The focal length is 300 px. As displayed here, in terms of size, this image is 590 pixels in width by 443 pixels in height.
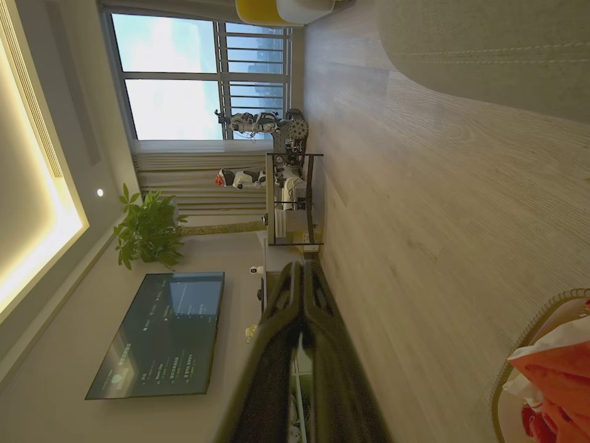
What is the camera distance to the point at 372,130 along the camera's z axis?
54.66 inches

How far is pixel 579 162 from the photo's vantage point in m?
0.464

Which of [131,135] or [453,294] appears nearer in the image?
[453,294]

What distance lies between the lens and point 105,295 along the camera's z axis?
3.123 meters

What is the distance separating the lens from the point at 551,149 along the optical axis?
51.1 centimetres

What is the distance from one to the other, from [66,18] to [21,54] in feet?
2.891

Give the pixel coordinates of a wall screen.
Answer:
[165,335]

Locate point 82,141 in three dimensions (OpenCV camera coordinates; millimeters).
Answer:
(-2449, -922, 3526)

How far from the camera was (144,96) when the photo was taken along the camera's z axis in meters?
3.815

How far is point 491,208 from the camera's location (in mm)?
664

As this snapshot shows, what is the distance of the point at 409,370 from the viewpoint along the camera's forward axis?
110.3 centimetres

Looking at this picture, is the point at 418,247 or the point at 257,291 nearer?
the point at 418,247

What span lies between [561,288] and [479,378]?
34.0 centimetres

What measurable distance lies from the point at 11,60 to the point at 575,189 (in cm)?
381.3

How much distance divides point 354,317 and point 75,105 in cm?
371.0

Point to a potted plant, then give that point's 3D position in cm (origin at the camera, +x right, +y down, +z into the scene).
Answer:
(150, 230), at (-172.8, 11.2, 368.9)

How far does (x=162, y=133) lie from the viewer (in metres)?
4.070

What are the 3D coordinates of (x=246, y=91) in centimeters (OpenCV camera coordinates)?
(-61.0, -162.5, 384.5)

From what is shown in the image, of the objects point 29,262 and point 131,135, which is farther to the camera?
point 131,135
